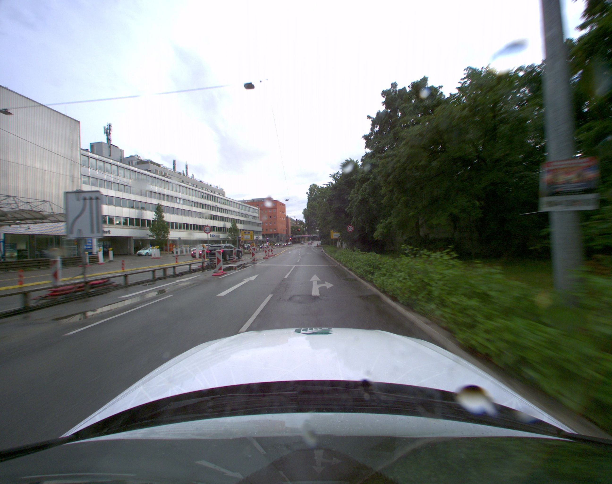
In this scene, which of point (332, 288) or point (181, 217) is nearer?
point (332, 288)

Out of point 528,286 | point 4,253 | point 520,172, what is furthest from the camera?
point 4,253

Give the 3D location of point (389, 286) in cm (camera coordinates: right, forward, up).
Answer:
(211, 609, -119)

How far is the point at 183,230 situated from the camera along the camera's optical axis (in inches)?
2268

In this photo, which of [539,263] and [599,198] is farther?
[539,263]

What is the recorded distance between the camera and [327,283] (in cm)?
882

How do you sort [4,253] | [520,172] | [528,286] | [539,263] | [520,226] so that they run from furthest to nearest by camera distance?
[4,253]
[520,226]
[520,172]
[539,263]
[528,286]

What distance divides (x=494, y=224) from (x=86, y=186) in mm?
52773

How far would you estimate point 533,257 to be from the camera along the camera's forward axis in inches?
392

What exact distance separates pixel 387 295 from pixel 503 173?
6.42 m

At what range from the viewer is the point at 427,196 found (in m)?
8.70

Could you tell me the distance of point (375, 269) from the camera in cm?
840

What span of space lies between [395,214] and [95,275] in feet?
55.6

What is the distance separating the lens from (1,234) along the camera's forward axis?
68.0 ft

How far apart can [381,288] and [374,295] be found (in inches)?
38.9

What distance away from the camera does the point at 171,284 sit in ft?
29.9

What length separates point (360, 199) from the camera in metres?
14.7

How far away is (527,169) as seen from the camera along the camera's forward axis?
10233 millimetres

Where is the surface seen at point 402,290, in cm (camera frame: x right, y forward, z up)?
(206, 511, -110)

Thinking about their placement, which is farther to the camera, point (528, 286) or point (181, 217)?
point (181, 217)

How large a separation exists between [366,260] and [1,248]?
32.0m

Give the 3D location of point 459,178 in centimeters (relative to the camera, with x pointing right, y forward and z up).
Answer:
(603, 925, 247)

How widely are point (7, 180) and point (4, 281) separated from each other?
23.0m
